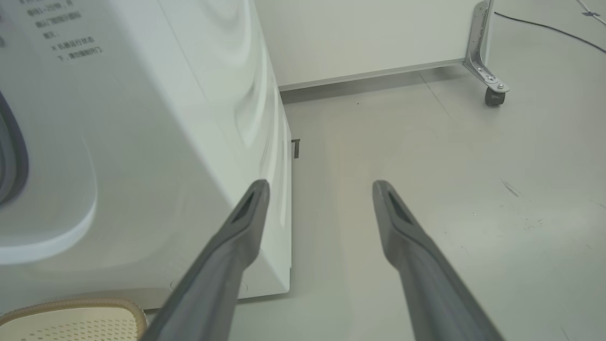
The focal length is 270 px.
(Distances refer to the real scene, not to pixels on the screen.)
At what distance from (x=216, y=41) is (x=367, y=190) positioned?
1.382ft

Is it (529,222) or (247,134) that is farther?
(529,222)

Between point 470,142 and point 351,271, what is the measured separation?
45.4 centimetres

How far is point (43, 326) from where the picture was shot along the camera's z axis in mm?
372

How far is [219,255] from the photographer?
0.075 meters

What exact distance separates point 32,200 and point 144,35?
23.7cm

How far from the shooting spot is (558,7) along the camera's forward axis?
1142 mm

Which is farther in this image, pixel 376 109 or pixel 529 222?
pixel 376 109

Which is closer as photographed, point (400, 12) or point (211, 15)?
point (211, 15)

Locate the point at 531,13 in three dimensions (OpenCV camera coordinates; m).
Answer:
(1.013, -0.699, 1.138)

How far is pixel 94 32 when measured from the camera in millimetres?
154

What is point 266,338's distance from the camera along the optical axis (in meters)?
0.404

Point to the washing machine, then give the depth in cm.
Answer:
(143,104), 18.7 cm

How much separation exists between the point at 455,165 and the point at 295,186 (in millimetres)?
375

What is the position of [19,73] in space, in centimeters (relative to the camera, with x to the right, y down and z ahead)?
(-19.7, -6.7, 18.3)

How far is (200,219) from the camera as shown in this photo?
279mm

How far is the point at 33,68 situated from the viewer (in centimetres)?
18.0

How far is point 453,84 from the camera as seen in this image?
2.767 ft
